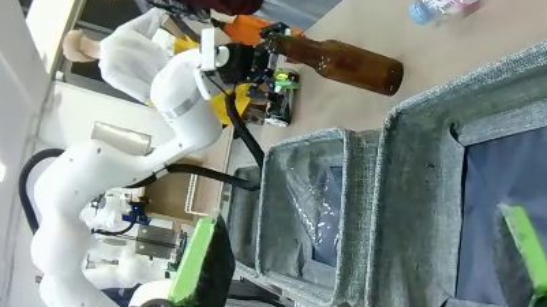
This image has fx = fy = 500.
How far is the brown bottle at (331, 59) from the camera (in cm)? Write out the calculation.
Real size: about 19.0 cm
Endpoints: (269, 39), (400, 81)
Size in pixels = sqrt((400 - 269)^2 + (81 - 39)^2) = 138 px
Distance from the camera = focal length * real size / size in pixels = 500 * 19.0 / 138 = 68.8 cm
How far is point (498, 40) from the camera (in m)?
0.520
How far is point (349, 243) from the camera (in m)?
0.559
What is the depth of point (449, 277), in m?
0.483
